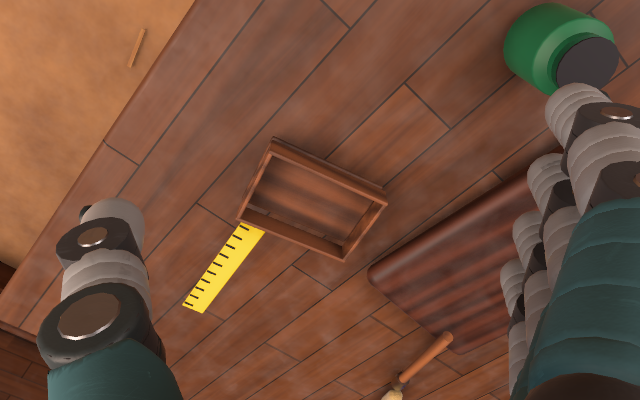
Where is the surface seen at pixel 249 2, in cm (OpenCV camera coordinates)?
(-6.8, -19.0, 39.4)

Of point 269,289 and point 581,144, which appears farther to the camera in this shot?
point 269,289

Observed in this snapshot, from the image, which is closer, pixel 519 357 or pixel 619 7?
pixel 519 357

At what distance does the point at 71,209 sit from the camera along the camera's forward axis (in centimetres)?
53.5

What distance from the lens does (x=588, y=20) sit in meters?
0.336

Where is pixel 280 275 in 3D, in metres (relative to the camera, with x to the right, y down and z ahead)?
(-0.058, 0.110, 0.598)

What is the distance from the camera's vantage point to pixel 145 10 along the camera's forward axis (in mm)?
1064

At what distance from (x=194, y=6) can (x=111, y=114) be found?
0.971m

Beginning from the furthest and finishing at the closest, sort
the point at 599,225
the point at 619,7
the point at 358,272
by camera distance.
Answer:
the point at 358,272, the point at 619,7, the point at 599,225

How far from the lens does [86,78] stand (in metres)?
1.165

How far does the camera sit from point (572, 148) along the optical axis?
9.8 cm

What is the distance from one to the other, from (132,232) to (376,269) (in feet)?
1.494

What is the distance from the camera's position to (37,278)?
606 millimetres

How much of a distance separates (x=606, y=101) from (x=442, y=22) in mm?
335

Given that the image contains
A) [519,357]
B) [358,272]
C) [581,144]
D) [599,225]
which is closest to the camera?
[599,225]

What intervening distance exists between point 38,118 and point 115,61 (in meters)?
0.329

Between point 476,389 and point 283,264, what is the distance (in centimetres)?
46.2

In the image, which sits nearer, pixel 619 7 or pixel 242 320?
pixel 619 7

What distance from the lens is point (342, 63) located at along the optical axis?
426 mm

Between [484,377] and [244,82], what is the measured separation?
0.655 metres

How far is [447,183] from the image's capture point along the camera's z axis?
0.507 meters

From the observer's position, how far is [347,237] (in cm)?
55.1

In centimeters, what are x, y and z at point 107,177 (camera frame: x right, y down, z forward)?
(-26.3, -2.8, 50.7)
